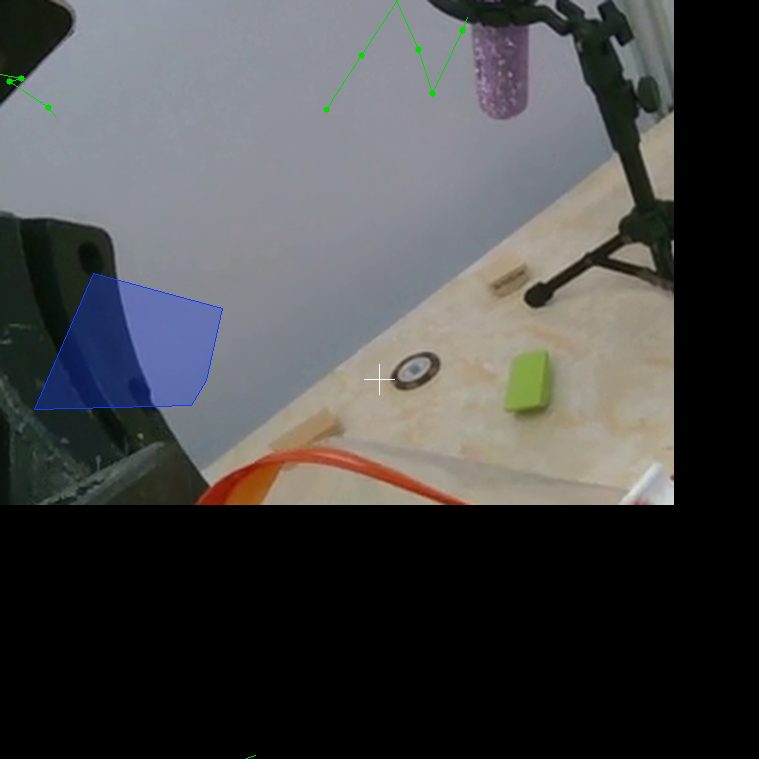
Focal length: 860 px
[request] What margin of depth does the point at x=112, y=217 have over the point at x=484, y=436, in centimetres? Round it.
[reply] 13 cm
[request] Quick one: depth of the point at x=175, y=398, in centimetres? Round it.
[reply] 72 cm
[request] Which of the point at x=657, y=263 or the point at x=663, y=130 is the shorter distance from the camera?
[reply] The point at x=657, y=263
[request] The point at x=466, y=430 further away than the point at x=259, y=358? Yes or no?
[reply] No
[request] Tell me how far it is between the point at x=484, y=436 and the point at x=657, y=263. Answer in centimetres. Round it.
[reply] 17 cm
